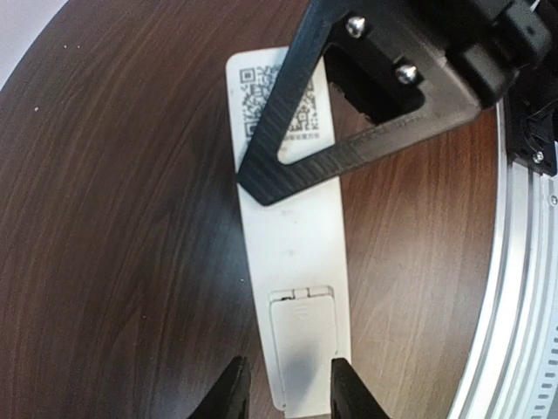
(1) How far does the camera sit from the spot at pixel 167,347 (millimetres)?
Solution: Roughly 203mm from the viewpoint.
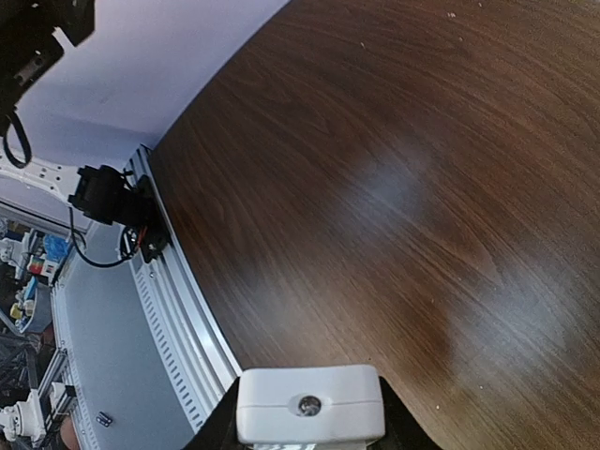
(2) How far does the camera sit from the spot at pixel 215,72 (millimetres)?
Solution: Roughly 622mm from the viewpoint.
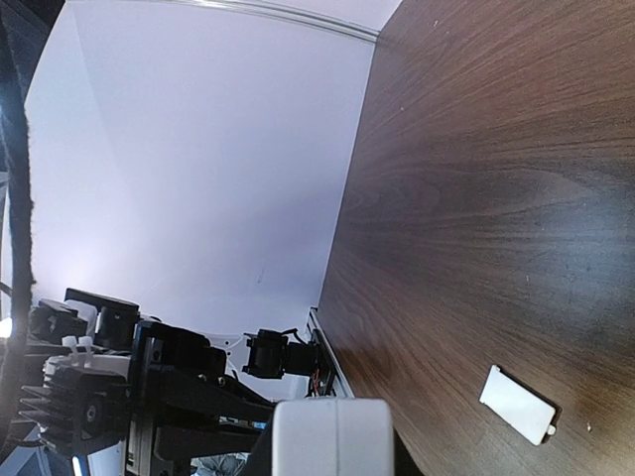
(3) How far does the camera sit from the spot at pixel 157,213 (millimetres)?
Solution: Roughly 748mm from the viewpoint.
